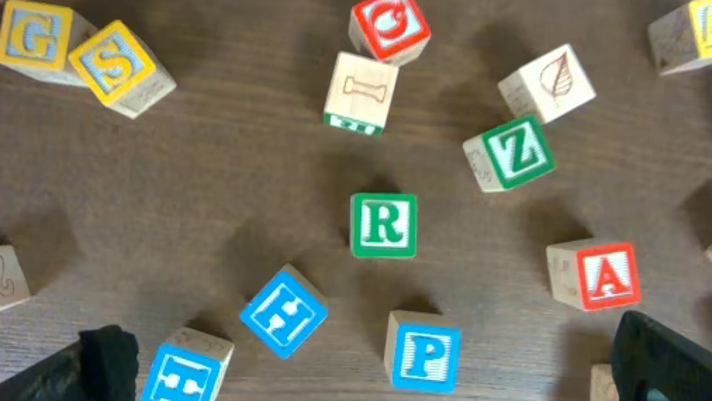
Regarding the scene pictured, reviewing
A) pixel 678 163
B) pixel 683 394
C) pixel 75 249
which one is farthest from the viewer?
pixel 678 163

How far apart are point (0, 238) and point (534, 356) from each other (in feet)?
0.95

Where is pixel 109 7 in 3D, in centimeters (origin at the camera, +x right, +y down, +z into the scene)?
(-13.3, -10.4, 24.3)

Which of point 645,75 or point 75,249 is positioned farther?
point 645,75

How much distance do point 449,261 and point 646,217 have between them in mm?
117

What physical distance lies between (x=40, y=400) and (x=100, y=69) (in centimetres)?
18.6

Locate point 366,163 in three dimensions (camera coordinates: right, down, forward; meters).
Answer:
(0.006, -0.020, 0.249)

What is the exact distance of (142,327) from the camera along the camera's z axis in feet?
0.79

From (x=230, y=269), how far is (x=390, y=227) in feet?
0.29

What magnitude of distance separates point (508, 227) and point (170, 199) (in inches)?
7.22

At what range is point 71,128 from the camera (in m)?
0.24

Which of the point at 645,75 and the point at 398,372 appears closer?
the point at 398,372

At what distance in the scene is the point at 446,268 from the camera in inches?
9.84

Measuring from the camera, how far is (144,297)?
0.789 feet

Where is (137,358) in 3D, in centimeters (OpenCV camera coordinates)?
(-4.2, 3.0, 8.8)

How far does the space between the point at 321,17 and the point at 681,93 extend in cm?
21.3

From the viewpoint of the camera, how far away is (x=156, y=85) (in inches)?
8.91

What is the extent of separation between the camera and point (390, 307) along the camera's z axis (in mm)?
248

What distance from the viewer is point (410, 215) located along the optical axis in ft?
0.72

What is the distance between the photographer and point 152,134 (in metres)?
0.24

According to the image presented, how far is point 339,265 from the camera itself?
247 millimetres

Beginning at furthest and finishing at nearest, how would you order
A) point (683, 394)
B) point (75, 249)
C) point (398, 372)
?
point (75, 249) > point (398, 372) > point (683, 394)

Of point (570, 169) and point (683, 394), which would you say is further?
point (570, 169)
